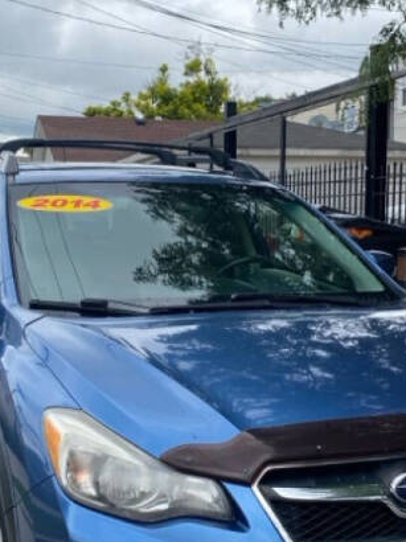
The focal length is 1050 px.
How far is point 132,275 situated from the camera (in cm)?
407

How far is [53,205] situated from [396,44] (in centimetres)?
367

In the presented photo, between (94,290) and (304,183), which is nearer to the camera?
(94,290)

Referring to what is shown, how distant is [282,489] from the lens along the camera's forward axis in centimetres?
267

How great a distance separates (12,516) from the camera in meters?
3.03

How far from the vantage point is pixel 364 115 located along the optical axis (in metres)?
10.7

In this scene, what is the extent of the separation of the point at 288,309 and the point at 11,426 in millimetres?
1205

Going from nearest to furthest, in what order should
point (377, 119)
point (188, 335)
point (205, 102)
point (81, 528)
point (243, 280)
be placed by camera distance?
point (81, 528) → point (188, 335) → point (243, 280) → point (377, 119) → point (205, 102)

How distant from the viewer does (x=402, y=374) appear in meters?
3.17

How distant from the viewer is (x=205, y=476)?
267 cm

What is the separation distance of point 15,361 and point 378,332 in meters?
1.24

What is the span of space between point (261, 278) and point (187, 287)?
1.15 feet

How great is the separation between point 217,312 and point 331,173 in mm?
9428

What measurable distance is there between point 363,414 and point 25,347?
1.18 meters

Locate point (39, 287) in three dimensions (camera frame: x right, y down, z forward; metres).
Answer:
(-0.61, 0.06, 3.92)

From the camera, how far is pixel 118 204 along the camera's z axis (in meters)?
4.44

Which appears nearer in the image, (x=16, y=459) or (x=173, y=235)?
(x=16, y=459)

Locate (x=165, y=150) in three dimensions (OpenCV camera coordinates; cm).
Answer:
(-20, -64, 570)

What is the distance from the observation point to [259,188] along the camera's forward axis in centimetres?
491

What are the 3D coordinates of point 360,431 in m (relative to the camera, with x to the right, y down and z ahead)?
(0.42, 0.43, 2.78)

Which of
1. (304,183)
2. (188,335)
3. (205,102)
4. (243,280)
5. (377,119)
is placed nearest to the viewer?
(188,335)

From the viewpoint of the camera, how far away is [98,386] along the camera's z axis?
3.00 m

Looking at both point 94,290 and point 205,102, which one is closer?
point 94,290
